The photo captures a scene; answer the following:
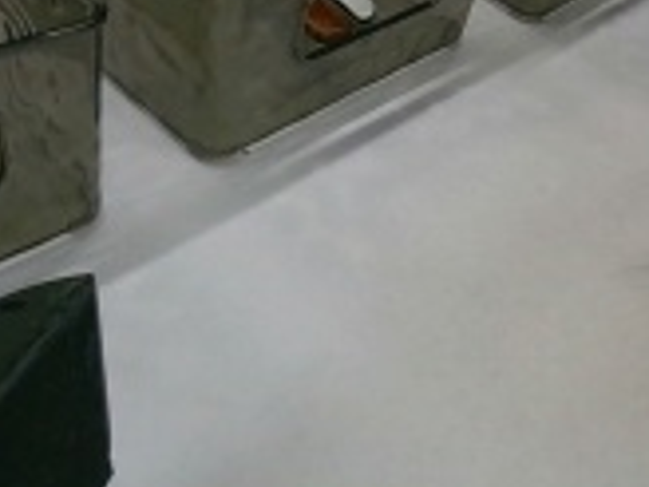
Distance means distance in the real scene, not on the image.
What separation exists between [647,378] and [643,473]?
0.118 feet

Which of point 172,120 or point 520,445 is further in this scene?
point 172,120

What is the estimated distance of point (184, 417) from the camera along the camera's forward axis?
9.32 inches

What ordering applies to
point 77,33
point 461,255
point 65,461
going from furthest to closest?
point 461,255 > point 77,33 > point 65,461

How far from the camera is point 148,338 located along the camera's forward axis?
0.252 metres

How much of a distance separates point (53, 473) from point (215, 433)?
154 mm

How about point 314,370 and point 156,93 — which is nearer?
point 314,370

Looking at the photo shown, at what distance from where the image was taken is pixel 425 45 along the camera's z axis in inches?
14.15

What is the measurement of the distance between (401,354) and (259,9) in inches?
4.52

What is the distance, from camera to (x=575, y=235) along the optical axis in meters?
0.312

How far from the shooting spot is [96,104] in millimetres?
245

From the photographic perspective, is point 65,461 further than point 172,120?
No

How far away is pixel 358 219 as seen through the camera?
0.299 meters

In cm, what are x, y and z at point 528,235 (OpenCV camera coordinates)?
(7.4, -0.3, 30.8)

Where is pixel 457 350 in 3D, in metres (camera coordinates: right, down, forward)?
(0.042, 0.034, 0.268)

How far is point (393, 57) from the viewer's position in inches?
13.68

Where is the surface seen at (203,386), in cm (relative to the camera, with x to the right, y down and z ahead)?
(-3.4, 4.1, 24.5)

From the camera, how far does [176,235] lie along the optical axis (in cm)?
28.0

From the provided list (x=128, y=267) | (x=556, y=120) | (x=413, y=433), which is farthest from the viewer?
(x=556, y=120)

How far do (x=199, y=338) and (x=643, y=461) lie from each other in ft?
0.449

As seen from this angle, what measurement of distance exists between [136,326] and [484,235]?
126 millimetres

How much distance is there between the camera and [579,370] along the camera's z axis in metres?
0.271

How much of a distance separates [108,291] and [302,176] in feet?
0.274
